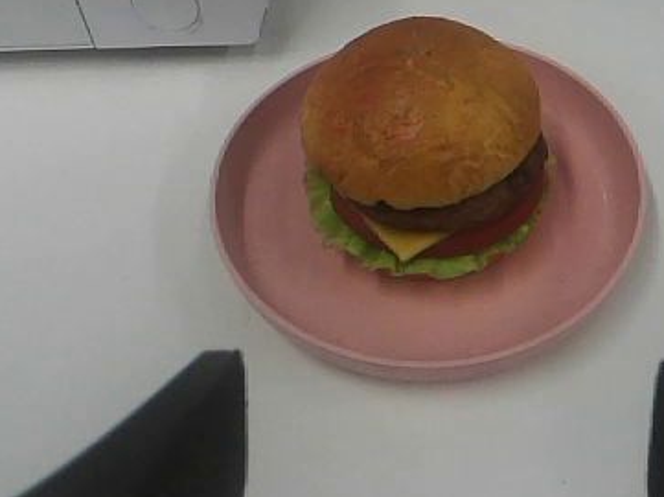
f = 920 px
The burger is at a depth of 36.7 cm.
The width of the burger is 10.8 cm.
